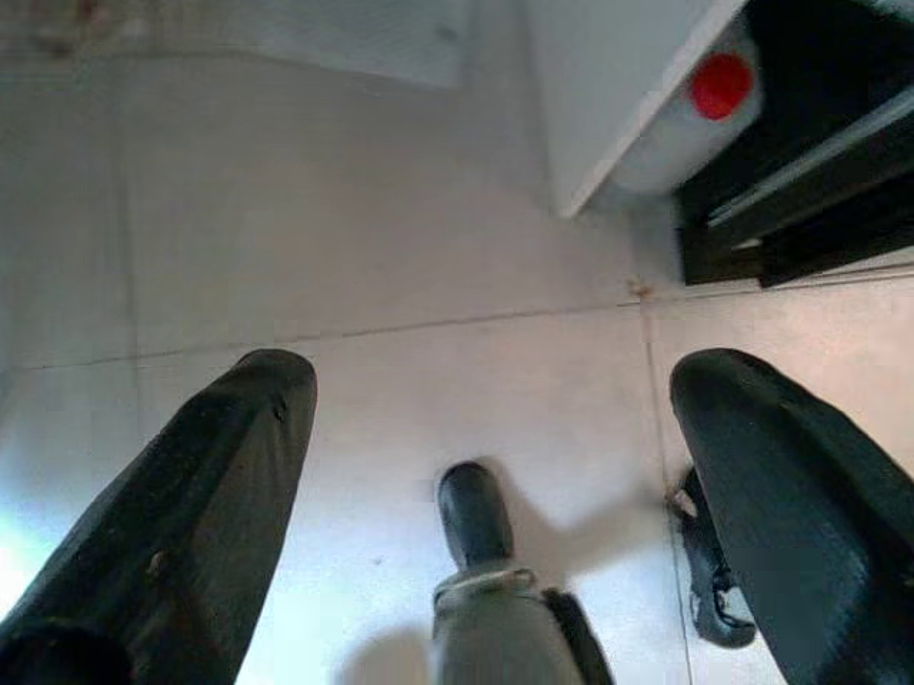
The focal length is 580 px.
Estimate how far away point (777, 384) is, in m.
0.081
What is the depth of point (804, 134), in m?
0.416
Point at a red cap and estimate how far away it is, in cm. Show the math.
Location: (721, 86)
Opposite edges: (697, 109), (744, 62)
Apparent size = √((744 − 697)² + (109 − 62)²) = 66 px
Physical size ≈ 4.9 cm
Depth = focal length × physical size ÷ apparent size = 580 × 4.9 ÷ 66 = 43.1 cm
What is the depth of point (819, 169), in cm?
41.1
